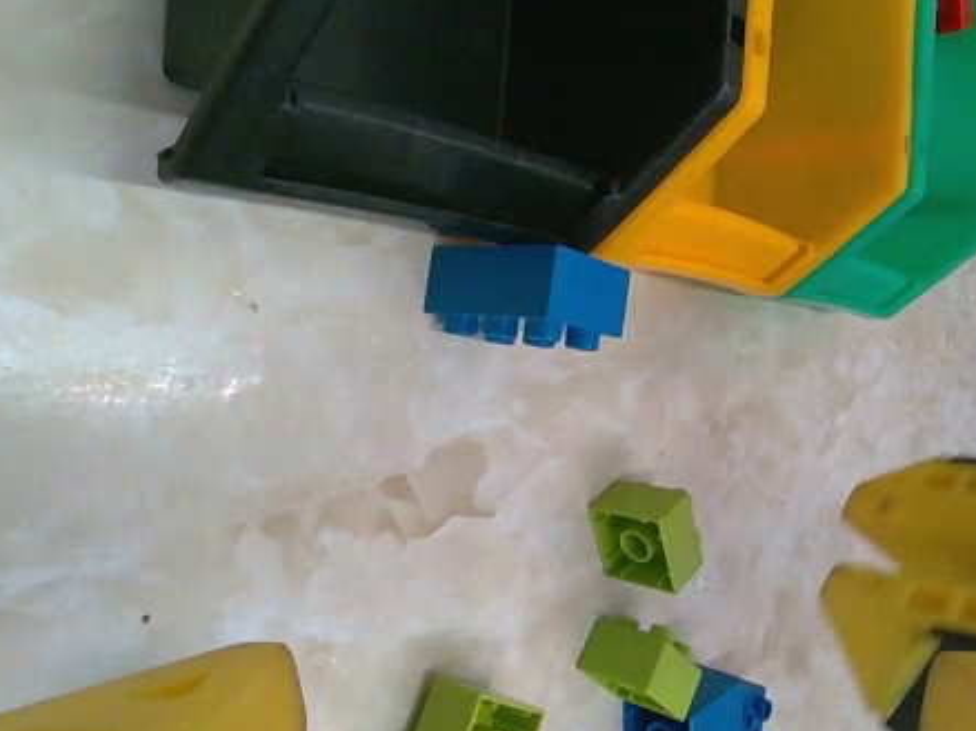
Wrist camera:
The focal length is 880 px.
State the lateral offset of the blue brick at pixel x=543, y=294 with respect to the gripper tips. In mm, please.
17 millimetres to the left
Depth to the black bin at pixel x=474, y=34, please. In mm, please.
252 millimetres
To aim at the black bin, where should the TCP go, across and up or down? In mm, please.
40 millimetres to the left, 50 millimetres up
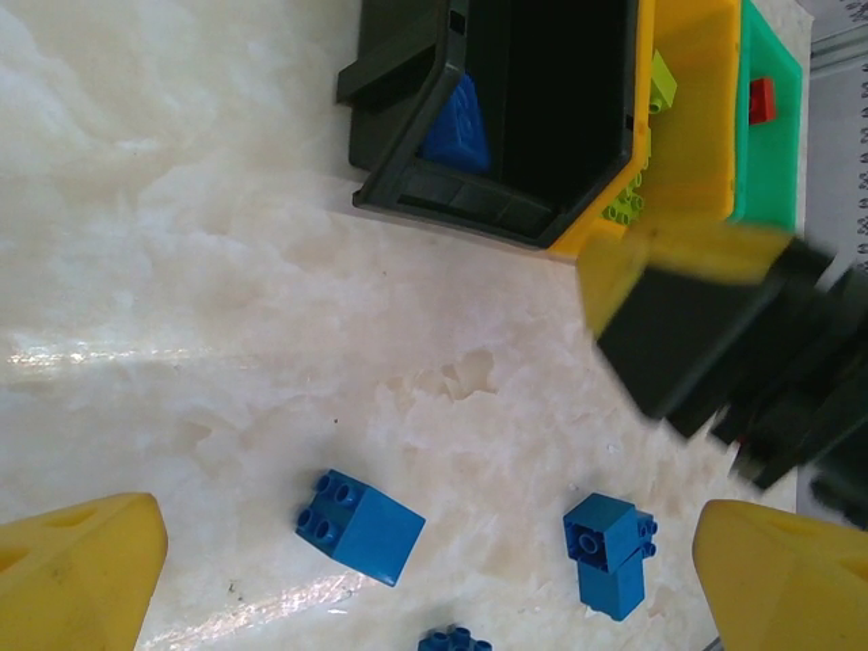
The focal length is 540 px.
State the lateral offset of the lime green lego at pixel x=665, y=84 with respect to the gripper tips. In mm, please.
147 millimetres to the right
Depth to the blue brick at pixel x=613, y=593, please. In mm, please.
350 millimetres
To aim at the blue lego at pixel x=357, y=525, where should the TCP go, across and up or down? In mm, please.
29 millimetres to the left, 95 millimetres down
